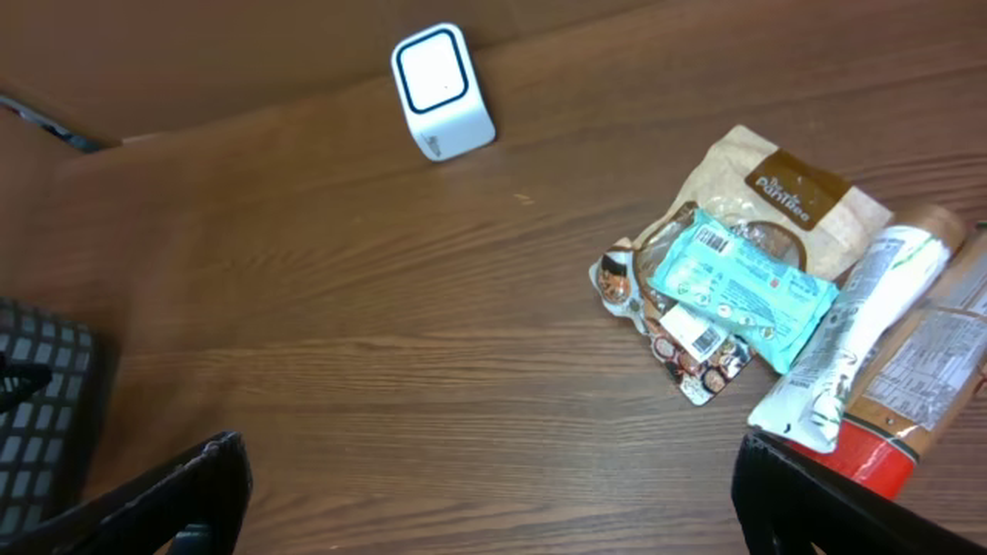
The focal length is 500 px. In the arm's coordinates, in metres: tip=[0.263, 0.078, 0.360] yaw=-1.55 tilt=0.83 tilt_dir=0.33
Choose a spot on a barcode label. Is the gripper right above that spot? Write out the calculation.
Barcode label: at (707, 236)
Where the gripper would land: (629, 458)
Gap right in the image ~ 0.082 m
Gap up in the image ~ 0.173 m
Image right, in the arm's axes = (cos(yaw), sin(yaw)) = (cos(-1.55), sin(-1.55)) = (0.021, -1.000)
Image up, in the arm's axes = (-sin(yaw), cos(yaw)) = (1.000, 0.021)
Move = gap right * image right + gap up * image up = 0.082 * (0.021, -1.000) + 0.173 * (1.000, 0.021) = (0.175, -0.078) m
Goal = tip + move = (0.263, 0.078) + (0.175, -0.078) = (0.438, 0.000) m
Length of the move = sqrt(0.175**2 + (-0.078)**2) = 0.192 m
Lined up (within 0.02 m)? 0.192 >= 0.02, so no
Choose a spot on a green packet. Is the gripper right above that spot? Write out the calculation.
Green packet: at (768, 301)
Where the gripper would land: (629, 458)
Gap right in the image ~ 0.121 m
Gap up in the image ~ 0.118 m
Image right, in the arm's axes = (cos(yaw), sin(yaw)) = (cos(-1.55), sin(-1.55)) = (0.021, -1.000)
Image up, in the arm's axes = (-sin(yaw), cos(yaw)) = (1.000, 0.021)
Move = gap right * image right + gap up * image up = 0.121 * (0.021, -1.000) + 0.118 * (1.000, 0.021) = (0.121, -0.119) m
Goal = tip + move = (0.263, 0.078) + (0.121, -0.119) = (0.384, -0.041) m
Length of the move = sqrt(0.121**2 + (-0.119)**2) = 0.170 m
Lined up (within 0.02 m)? 0.170 >= 0.02, so no
